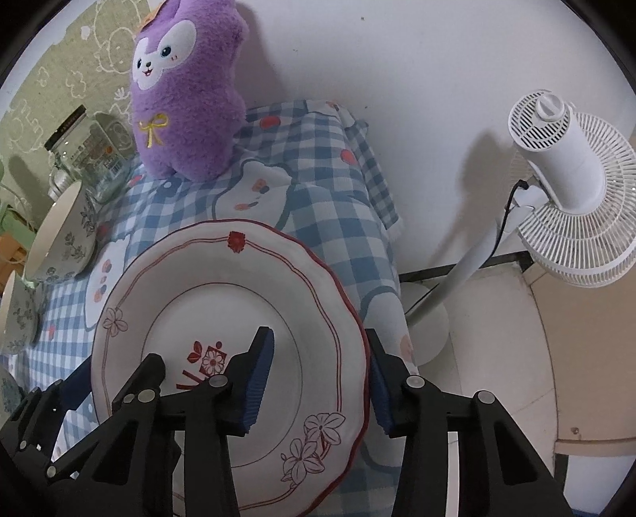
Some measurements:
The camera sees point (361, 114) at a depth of 289 millimeters.
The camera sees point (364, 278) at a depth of 136 millimeters.
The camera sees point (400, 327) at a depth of 128 millimeters.
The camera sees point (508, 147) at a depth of 324 millimeters.
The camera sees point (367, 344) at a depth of 99 millimeters.
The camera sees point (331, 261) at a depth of 144 millimeters.
